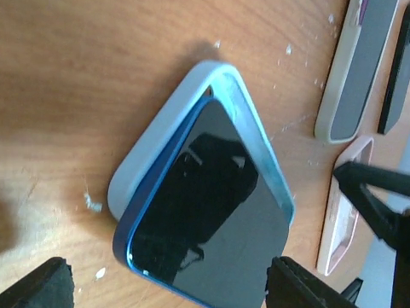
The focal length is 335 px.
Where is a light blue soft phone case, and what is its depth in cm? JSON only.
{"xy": [156, 142], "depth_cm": 11.7}
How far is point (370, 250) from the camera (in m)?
0.650
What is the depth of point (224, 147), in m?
0.137
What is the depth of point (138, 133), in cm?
12.3
